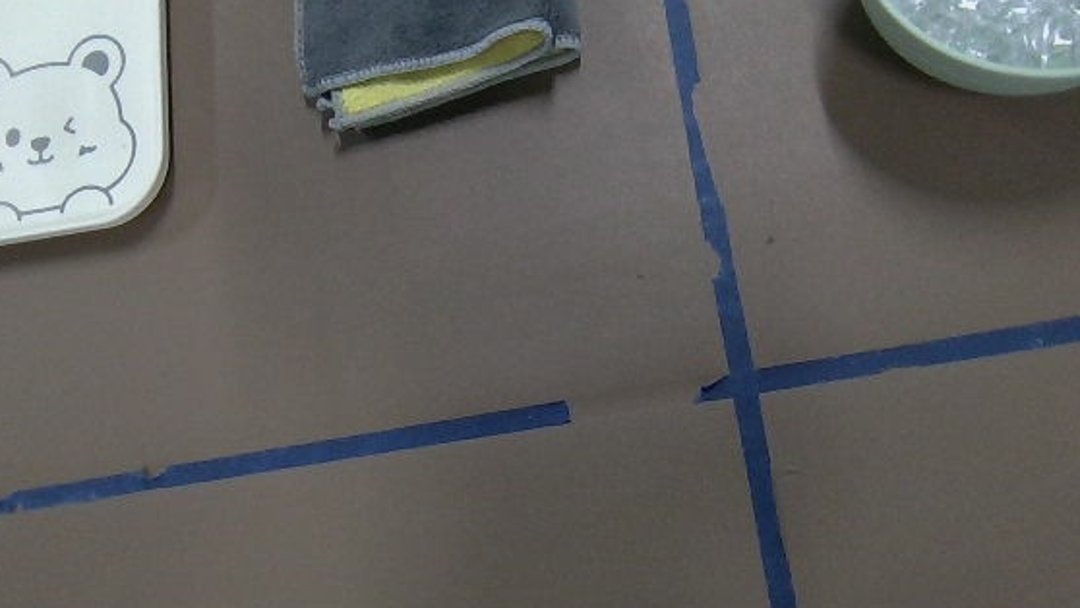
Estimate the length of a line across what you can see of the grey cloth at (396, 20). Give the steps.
Physical size ≈ 12.7 cm
Edge pixels: (297, 25), (576, 12)
Apparent size = sqrt((576 - 297)^2 + (25 - 12)^2) = 279 px
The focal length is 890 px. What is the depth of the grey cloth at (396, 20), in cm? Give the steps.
Distance from the camera = focal length * physical size / apparent size = 890 * 12.7 / 279 = 40.5 cm
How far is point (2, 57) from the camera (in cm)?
45.3
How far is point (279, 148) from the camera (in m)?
0.418
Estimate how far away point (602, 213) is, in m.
0.385
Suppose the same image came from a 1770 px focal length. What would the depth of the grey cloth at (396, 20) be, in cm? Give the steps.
Distance from the camera = focal length * physical size / apparent size = 1770 * 12.7 / 279 = 80.6 cm
